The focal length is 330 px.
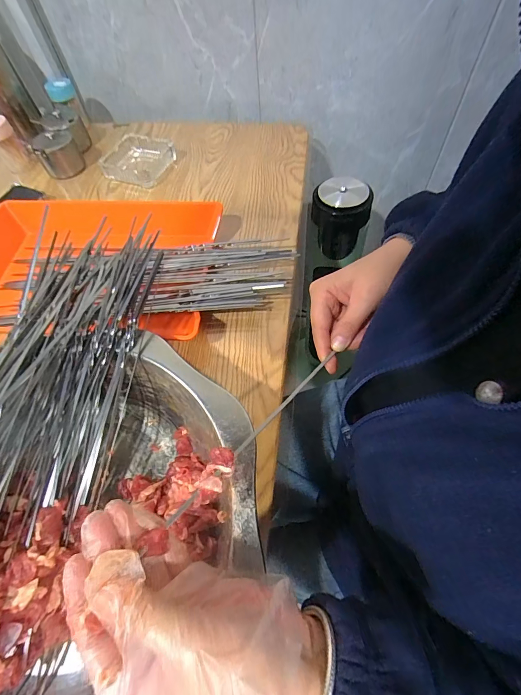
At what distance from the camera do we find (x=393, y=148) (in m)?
0.771

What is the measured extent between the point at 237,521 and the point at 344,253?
2.038 ft

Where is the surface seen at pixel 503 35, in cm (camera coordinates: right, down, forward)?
(43.9, -56.3, 60.3)

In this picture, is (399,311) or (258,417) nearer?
(399,311)

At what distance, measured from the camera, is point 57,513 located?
0.916ft

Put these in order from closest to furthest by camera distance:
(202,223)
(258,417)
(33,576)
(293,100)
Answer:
1. (33,576)
2. (258,417)
3. (202,223)
4. (293,100)

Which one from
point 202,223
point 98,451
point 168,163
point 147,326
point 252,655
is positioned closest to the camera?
point 252,655

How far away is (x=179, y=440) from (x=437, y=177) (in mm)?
889

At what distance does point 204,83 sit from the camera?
69.3 centimetres

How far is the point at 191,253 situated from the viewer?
47.5cm

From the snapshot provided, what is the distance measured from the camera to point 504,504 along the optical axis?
17.6 centimetres

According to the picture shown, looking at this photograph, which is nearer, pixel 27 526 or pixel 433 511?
pixel 433 511

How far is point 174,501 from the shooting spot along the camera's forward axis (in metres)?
0.312

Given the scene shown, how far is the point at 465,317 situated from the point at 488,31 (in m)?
0.721

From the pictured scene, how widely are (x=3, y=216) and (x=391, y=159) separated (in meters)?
0.793

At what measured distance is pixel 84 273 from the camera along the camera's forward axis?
363 millimetres

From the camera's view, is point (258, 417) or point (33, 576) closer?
point (33, 576)

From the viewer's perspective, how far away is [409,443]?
0.227m

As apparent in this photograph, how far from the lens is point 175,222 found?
0.503 m

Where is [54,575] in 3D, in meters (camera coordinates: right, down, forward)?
(-0.165, 0.182, 0.267)

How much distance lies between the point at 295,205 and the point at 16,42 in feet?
1.887

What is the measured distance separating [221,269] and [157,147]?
13.35 inches

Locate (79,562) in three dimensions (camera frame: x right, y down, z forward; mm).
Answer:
(-104, 124, 193)
